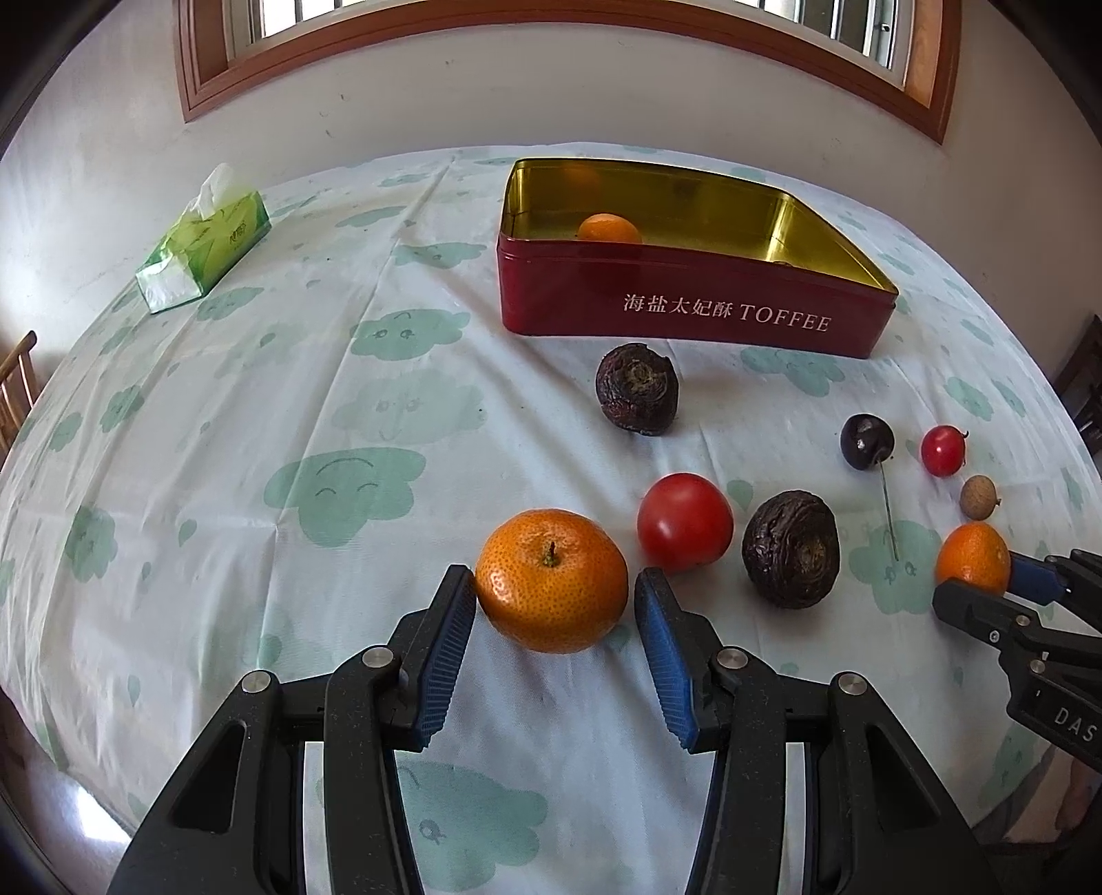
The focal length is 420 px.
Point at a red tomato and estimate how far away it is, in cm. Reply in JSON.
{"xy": [687, 523], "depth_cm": 11.9}
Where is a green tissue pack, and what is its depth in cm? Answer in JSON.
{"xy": [239, 209], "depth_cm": 27.3}
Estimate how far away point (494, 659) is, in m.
0.117
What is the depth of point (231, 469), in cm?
15.4
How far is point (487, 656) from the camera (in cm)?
11.7
